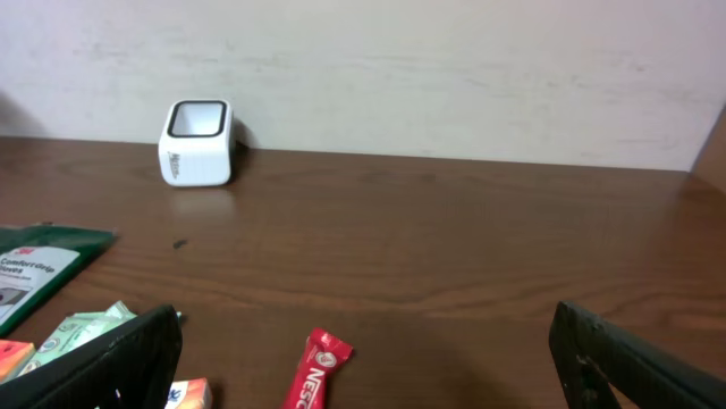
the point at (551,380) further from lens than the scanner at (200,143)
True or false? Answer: false
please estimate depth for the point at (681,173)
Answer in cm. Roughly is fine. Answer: 62 cm
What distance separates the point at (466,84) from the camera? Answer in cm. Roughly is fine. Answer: 56 cm
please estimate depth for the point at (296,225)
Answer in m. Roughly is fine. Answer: 0.43 m
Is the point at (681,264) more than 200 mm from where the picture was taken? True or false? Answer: true
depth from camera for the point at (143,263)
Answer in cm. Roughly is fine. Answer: 36 cm
